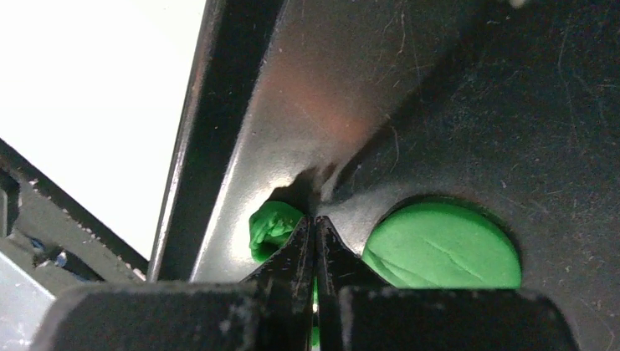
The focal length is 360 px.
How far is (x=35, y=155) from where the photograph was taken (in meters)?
0.233

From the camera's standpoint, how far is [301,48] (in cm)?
12.9

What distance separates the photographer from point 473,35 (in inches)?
4.20

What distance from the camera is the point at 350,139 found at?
13.9cm

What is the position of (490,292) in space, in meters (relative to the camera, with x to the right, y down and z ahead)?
(0.017, 0.011, 0.034)

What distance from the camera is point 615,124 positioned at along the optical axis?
0.103m

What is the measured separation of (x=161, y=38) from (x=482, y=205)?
5.72 inches

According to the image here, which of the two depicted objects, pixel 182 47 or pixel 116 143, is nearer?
pixel 182 47

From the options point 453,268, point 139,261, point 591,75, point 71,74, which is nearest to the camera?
point 591,75

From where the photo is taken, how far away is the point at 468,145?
4.83 inches

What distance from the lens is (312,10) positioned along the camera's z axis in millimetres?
122

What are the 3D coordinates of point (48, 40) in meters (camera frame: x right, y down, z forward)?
(-0.130, -0.067, 0.179)

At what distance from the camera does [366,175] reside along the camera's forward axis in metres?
0.143

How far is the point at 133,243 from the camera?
0.774 feet

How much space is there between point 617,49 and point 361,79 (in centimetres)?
7.2

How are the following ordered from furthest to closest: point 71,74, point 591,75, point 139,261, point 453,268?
point 139,261, point 71,74, point 453,268, point 591,75

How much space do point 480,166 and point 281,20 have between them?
0.087 meters

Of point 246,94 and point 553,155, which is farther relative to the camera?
point 246,94

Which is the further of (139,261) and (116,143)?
(139,261)

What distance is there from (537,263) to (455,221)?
0.036 m

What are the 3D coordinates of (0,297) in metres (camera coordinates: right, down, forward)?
(-0.315, 0.125, 0.368)

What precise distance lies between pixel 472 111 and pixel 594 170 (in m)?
0.042

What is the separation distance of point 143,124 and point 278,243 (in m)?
0.091
